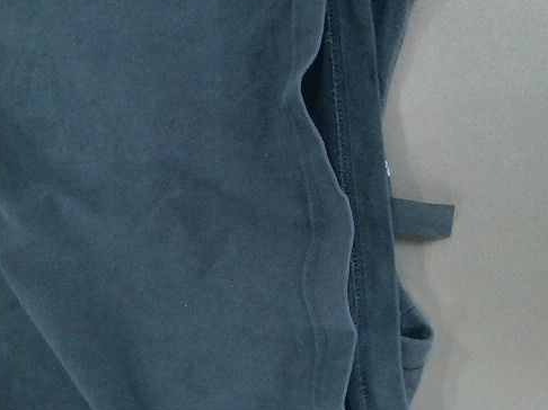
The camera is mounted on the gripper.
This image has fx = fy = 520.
[request] More than 400 mm between the camera and the spot at pixel (502, 206)?
[reply] no
[request] What depth does the camera see the spot at pixel (364, 269) at? (in millimetres)
[reply] around 248 mm
[request] What is the distance between the camera and the spot at pixel (112, 187)? (in millimetres)
[reply] around 307 mm
[request] Please determine how far apart the spot at pixel (174, 192) and the spot at pixel (539, 384) are. (in millimetres)
[reply] around 202 mm
[request] how far between the spot at pixel (205, 388) and the spot at pixel (112, 187)
(in millimetres)
[reply] around 127 mm
[request] Tell me the distance from the camera to the spot at pixel (326, 146). (in millimetres)
[reply] around 254 mm
[request] For the spot at pixel (174, 192) and the spot at pixel (539, 384), whose distance to the camera is larger?
[reply] the spot at pixel (174, 192)
[request] how far away is the spot at pixel (205, 388) from the camera in this shot
(in millimetres)
[reply] around 273 mm
